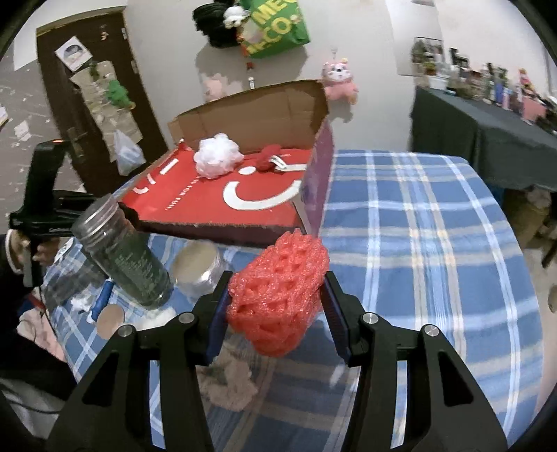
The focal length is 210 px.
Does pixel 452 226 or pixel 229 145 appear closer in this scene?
pixel 452 226

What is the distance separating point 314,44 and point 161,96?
1182 millimetres

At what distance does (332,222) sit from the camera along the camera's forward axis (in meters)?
0.24

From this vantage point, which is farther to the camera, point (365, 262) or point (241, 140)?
point (241, 140)

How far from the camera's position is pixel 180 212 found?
34.0cm

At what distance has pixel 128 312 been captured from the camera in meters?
0.20

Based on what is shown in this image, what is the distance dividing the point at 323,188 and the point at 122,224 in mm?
229

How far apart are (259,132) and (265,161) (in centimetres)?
10.0

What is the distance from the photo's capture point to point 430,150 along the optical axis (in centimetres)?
75.5

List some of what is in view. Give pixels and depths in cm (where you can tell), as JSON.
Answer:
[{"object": "red foam net", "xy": [279, 292]}, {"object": "blue checked tablecloth", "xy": [435, 243], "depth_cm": 17.9}, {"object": "little jar", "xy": [198, 271], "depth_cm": 12.9}]

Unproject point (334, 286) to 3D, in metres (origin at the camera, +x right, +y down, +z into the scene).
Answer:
(0.028, 0.032, 0.098)

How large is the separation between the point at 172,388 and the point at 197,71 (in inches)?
61.55

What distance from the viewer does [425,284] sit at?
0.15 metres

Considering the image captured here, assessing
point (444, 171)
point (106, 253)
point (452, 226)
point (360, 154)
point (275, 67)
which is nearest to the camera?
point (106, 253)

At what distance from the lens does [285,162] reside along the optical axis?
1.271 ft

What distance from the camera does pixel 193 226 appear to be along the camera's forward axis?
237mm

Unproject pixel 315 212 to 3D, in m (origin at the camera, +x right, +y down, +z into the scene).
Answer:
(0.041, -0.009, 0.224)

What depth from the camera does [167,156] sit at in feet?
1.43
